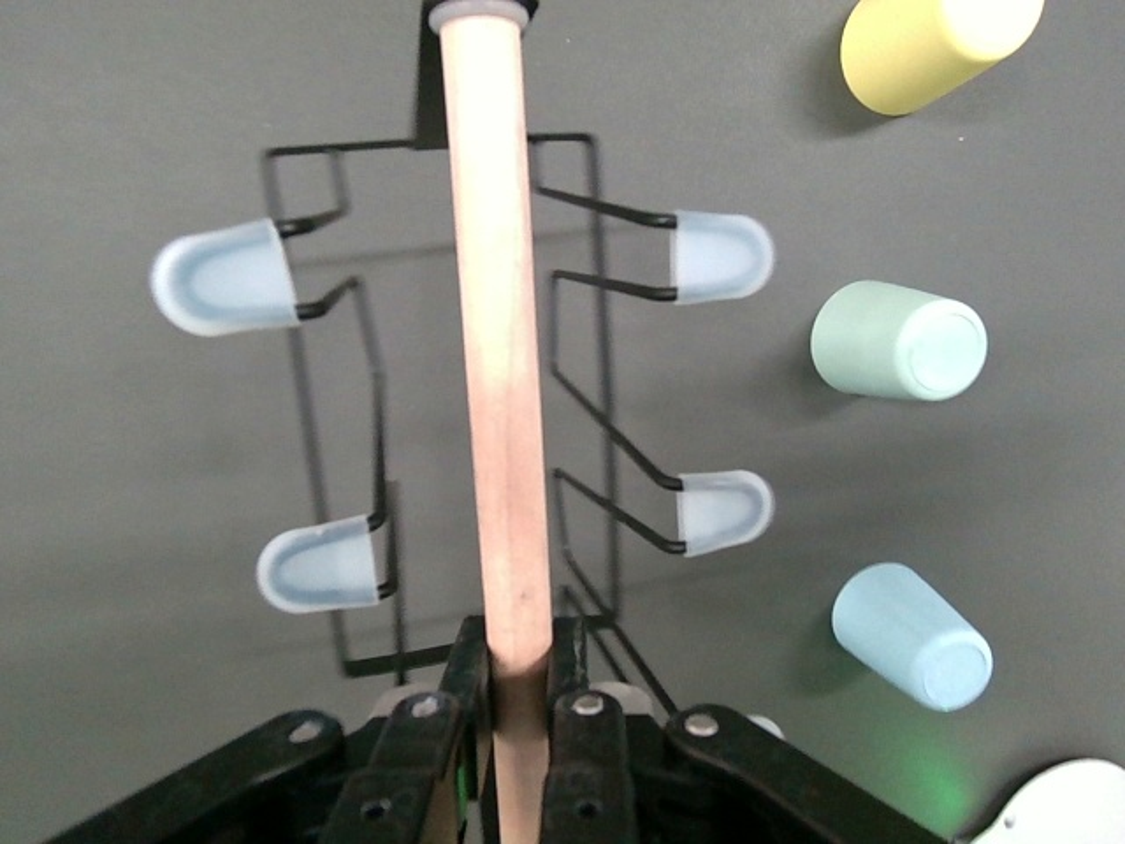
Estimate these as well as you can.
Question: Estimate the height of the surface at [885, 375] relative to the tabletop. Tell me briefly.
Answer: Relative to the tabletop, the height of the surface at [885, 375] is 6.8cm.

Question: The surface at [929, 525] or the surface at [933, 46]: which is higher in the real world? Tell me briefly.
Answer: The one that's higher is the surface at [933, 46].

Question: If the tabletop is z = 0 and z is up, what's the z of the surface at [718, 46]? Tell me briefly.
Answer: Relative to the tabletop, the height of the surface at [718, 46] is 0.0cm.

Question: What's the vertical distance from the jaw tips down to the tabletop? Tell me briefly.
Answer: The tool tip's height over the tabletop is 28.0cm.

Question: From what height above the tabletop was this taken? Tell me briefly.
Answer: The lens's height over the tabletop is 42.8cm.

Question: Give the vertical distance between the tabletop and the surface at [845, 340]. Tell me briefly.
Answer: Measured up from the tabletop, the surface at [845, 340] is at 3.5cm.

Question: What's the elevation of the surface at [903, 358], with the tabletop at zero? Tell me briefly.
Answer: The surface at [903, 358] is 8.0cm above the tabletop.

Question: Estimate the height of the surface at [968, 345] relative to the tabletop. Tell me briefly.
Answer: The surface at [968, 345] is 8.3cm above the tabletop.

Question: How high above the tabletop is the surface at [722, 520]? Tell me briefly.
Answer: Relative to the tabletop, the height of the surface at [722, 520] is 27.4cm.

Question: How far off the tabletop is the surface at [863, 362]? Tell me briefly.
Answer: Measured up from the tabletop, the surface at [863, 362] is at 5.2cm.

